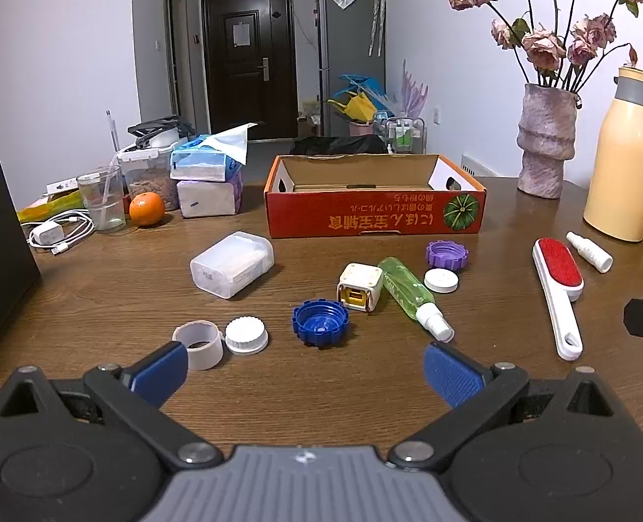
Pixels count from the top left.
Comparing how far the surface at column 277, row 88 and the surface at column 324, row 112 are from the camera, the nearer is the surface at column 324, row 112.
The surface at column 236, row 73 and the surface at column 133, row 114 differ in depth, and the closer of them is the surface at column 133, row 114.
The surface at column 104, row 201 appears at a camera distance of 0.6 m.
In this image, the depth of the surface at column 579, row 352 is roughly 0.3 m.
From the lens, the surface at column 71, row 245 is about 0.5 m away.
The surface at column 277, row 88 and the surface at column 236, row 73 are 0.6 m apart.
